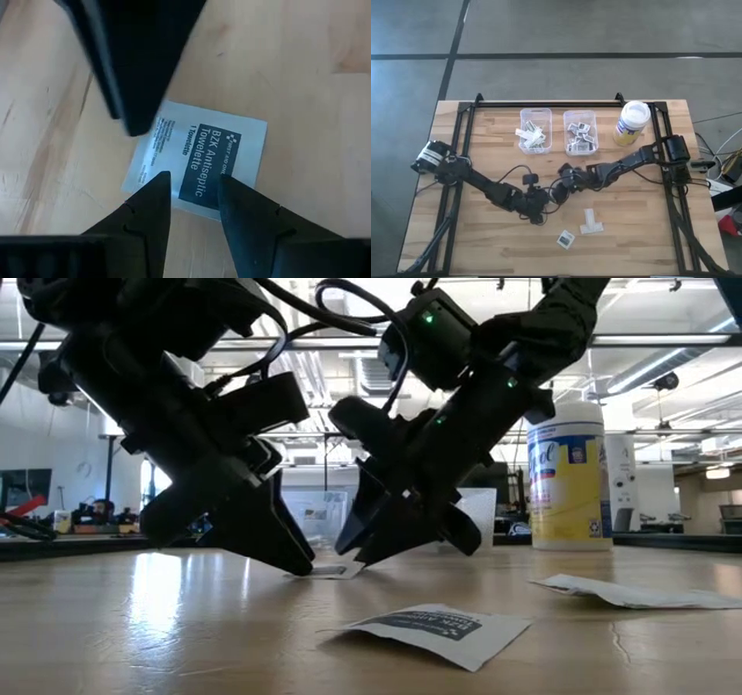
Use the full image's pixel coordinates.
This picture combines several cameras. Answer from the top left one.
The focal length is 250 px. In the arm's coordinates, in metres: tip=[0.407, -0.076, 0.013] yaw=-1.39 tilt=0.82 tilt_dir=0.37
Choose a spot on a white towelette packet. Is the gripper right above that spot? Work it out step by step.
White towelette packet: pixel (196, 157)
Spot straight below the gripper: (194, 186)
Error right in the image ≈ 0.003 m
Error up in the image ≈ 0.014 m
Image right, in the arm's axes = (cos(yaw), sin(yaw)) = (cos(-1.39), sin(-1.39)) = (0.180, -0.984)
Image up, in the arm's axes = (-sin(yaw), cos(yaw)) = (0.984, 0.180)
Move = error right × image right + error up × image up = 0.003 × (0.180, -0.984) + 0.014 × (0.984, 0.180) = (0.014, 0.000) m
Goal = tip + move = (0.407, -0.076) + (0.014, 0.000) = (0.421, -0.076) m
Distance to move = √(0.014² + 0.000²) = 0.014 m
Lined up (within 0.02 m)? 0.014 < 0.02, so yes
